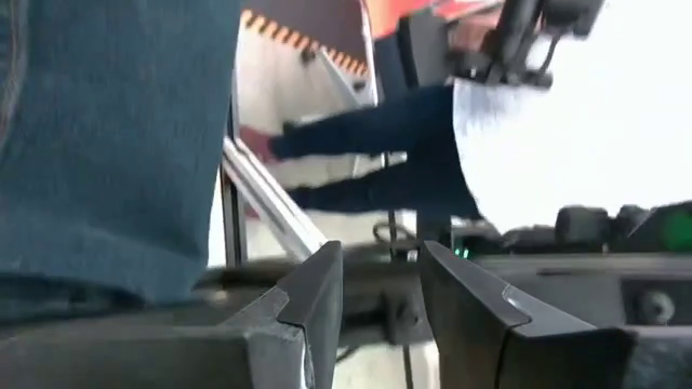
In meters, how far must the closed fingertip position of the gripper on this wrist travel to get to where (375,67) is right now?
1.37

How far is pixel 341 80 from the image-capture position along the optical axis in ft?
6.54

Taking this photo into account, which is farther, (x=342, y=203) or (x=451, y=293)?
(x=342, y=203)

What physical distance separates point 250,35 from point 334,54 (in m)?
0.64

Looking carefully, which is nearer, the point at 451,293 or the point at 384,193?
the point at 451,293

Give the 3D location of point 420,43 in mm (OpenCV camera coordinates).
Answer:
(264, -579, 1305)

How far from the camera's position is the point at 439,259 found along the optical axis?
0.292ft

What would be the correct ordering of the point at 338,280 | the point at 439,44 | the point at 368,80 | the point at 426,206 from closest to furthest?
the point at 338,280 < the point at 426,206 < the point at 439,44 < the point at 368,80

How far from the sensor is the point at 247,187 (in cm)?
28.7

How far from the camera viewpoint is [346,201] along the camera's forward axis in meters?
1.24

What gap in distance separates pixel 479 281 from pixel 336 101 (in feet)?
6.72

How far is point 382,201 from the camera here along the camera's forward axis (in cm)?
113.7

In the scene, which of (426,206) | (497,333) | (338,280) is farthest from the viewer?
(426,206)

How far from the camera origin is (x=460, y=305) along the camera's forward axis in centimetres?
7.6

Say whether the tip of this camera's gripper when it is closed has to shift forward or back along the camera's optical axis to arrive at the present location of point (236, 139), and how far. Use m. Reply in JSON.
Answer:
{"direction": "forward", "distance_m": 0.205}

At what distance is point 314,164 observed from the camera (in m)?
1.68

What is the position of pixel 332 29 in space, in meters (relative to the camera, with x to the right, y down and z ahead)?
(-0.101, -0.998, 2.063)

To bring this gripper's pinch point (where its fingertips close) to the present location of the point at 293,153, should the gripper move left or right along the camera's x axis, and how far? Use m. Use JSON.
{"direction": "left", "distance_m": 0.235}

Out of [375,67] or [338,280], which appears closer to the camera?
[338,280]

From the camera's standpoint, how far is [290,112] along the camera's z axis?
170.8 cm

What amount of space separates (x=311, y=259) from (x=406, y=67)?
131.8 cm

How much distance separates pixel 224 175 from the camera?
11.89 inches

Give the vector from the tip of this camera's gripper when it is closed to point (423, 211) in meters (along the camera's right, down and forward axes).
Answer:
(0.211, 0.020, 0.940)

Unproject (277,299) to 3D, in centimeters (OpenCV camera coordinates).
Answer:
(-1.4, 2.0, 6.8)

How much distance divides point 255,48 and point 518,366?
1.73 m

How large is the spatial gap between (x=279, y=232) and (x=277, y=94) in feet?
4.96
